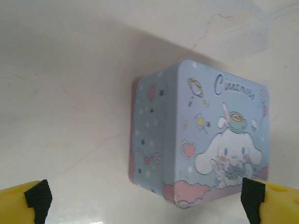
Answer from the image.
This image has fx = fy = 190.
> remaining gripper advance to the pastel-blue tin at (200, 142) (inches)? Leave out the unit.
3.1
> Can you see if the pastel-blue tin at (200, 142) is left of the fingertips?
No
